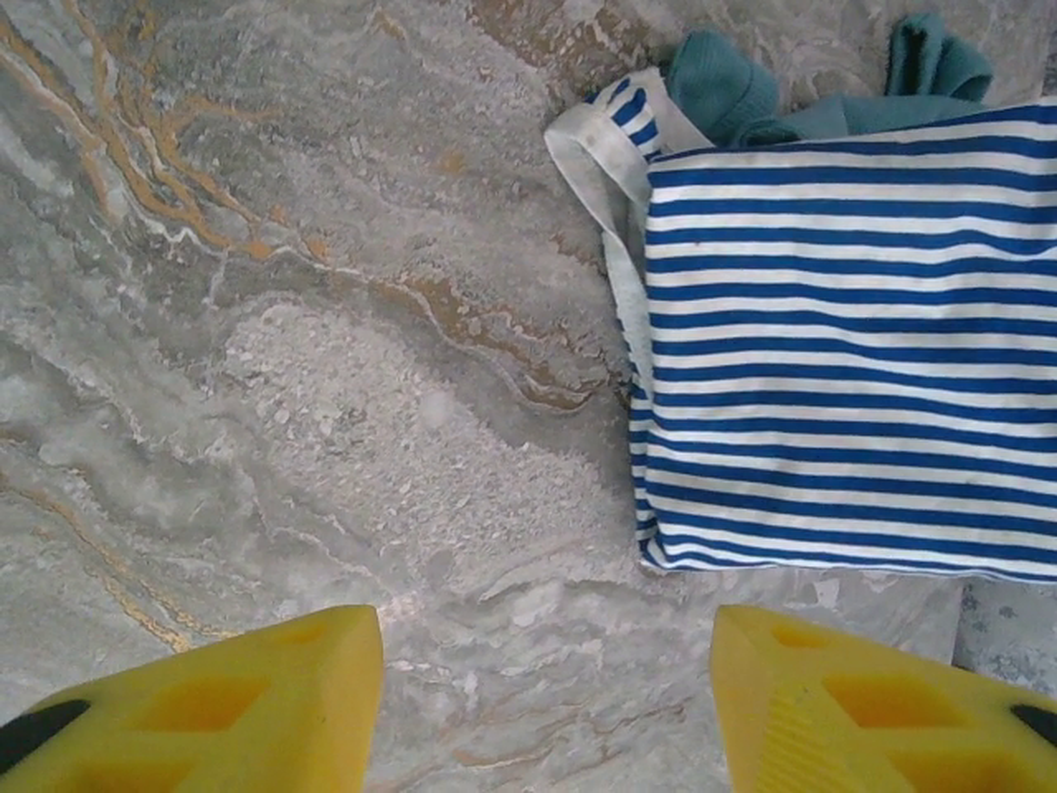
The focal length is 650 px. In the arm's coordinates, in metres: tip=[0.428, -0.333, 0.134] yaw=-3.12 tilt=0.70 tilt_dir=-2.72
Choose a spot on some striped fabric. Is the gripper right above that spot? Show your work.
Striped fabric: at (849, 412)
Spot straight below the gripper: (297, 463)
Error right in the picture: about 0.156 m
Error up in the picture: about 0.006 m
Picture right, in the arm's axes = (cos(yaw), sin(yaw)) = (cos(-3.12), sin(-3.12)) = (-1.000, -0.022)
Picture up, in the arm's axes = (-sin(yaw), cos(yaw)) = (0.022, -1.000)
Move = error right * picture right + error up * picture up = 0.156 * (-1.000, -0.022) + 0.006 * (0.022, -1.000) = (-0.156, -0.009) m
Goal = tip + move = (0.428, -0.333) + (-0.156, -0.009) = (0.272, -0.342) m
Distance to move = sqrt((-0.156)^2 + (-0.009)^2) = 0.156 m
Lined up (within 0.02 m)? 0.156 >= 0.02, so no
